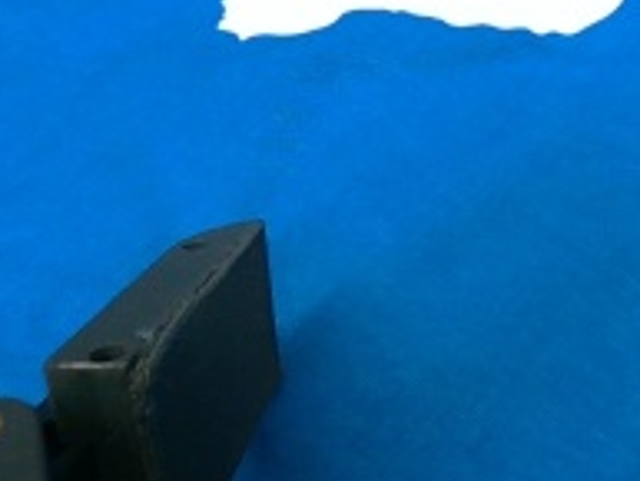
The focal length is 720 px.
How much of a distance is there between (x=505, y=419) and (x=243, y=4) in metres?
0.093

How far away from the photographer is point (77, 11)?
0.485 ft

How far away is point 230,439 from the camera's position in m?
0.081

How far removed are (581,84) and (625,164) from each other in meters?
0.017

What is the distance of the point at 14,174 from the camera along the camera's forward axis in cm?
13.2

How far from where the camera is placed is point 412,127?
4.77 inches

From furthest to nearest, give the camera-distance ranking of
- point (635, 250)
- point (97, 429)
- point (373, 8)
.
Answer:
point (373, 8) → point (635, 250) → point (97, 429)

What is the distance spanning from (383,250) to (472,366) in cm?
2.8

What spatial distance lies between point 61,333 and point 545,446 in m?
0.068

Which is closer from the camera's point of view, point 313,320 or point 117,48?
point 313,320

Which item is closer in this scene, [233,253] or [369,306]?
[233,253]

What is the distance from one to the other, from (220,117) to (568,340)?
0.234 feet

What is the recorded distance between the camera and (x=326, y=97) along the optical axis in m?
0.128

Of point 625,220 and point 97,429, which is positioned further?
point 625,220

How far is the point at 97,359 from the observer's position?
0.068 metres

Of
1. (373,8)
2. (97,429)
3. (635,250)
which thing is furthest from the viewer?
(373,8)

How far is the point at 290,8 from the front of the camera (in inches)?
5.51

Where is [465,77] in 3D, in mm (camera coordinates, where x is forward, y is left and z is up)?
(125, -26, 29)

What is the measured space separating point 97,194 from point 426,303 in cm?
5.3

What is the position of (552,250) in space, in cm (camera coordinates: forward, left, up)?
(10.1, -3.4, -0.1)

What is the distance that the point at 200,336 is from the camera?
2.96 inches

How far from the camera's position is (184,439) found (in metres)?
0.071

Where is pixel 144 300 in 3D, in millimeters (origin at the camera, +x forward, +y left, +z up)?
(76, 17, -6)
